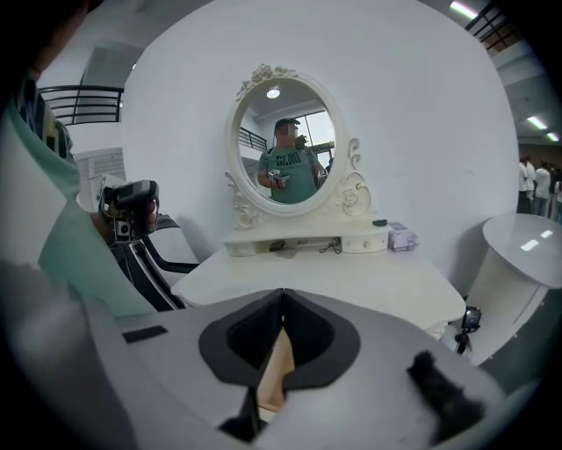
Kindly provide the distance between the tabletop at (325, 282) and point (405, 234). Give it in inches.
13.2

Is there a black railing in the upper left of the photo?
Yes, there is a black railing in the upper left.

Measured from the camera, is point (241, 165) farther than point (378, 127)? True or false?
True

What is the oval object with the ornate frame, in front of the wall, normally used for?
Looking at your reflection

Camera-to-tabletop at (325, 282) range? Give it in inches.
14.4

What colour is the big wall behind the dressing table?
The wall is white.

